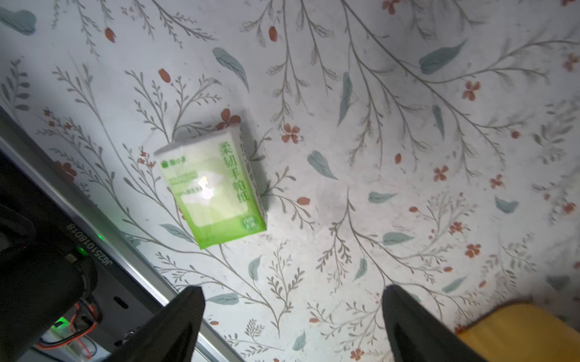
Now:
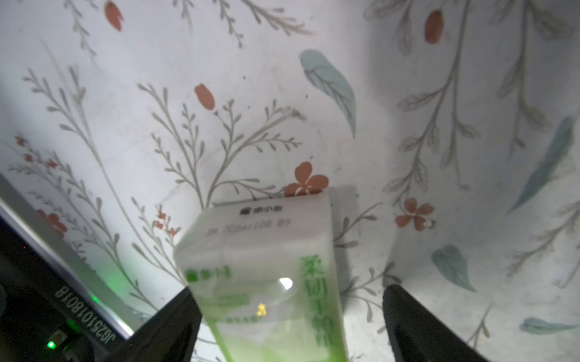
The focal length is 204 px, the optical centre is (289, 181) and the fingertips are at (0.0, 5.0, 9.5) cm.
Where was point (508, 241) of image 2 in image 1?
[343, 144]
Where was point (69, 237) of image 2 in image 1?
[77, 180]
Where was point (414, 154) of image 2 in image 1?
[281, 98]
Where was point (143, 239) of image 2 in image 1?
[131, 174]
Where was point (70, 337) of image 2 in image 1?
[78, 259]
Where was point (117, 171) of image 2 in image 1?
[112, 126]
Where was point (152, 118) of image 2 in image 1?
[134, 90]
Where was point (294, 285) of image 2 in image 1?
[218, 161]
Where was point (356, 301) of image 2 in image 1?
[273, 198]
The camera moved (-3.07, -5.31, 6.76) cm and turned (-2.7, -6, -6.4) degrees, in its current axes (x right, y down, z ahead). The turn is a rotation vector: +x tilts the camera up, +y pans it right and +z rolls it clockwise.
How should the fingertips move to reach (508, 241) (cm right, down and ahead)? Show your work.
In image 1: (343, 144)
Lens distortion: small
With the camera's turn undone = (343, 144) rotated by (2.7, 6, 6.4) degrees = (372, 140)
Shift in x = 372 - 508 = -136 px
Pixels from centre = 372 - 289 = 83 px
Depth = (focal length * move right - pixels from centre * move ahead) / shift = (204 * (-3.07) - 83 * 6.76) / (-136) = (-626.28 - 561.08) / (-136) = -1187.36 / (-136) = 8.7 cm
Right of the camera = (x - centre x) * depth / focal length = (508 - 289) * 8.7 / 204 = 9.3 cm
Down from the camera = (y - centre y) * depth / focal length = (241 - 181) * 8.7 / 204 = 2.6 cm
Offset = (right, down, depth) - fingertips = (9.3, 2.6, 8.7) - (0.0, 5.0, 9.5) = (9.3, -2.4, -0.8) cm
Between the fingers? no
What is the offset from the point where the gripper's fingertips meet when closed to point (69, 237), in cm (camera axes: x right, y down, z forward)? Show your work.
In image 1: (77, 180)
Lens distortion: small
With the camera's turn undone = (77, 180) rotated by (2.7, 6, 6.4) degrees = (118, 151)
Shift in y = 151 - 237 = -86 px
Pixels from centre = 151 - 181 = -30 px
Depth = (focal length * move down - pixels from centre * move ahead) / shift = (204 * (-5.31) - (-30) * 6.76) / (-86) = (-1083.24 - (-202.8)) / (-86) = -880.44 / (-86) = 10.2 cm
Right of the camera = (x - centre x) * depth / focal length = (69 - 289) * 10.2 / 204 = -11.0 cm
Down from the camera = (y - centre y) * depth / focal length = (237 - 181) * 10.2 / 204 = 2.8 cm
Offset = (right, down, depth) - fingertips = (-11.0, 2.8, 10.2) - (0.0, 5.0, 9.5) = (-11.0, -2.2, 0.7) cm
Between the fingers? no
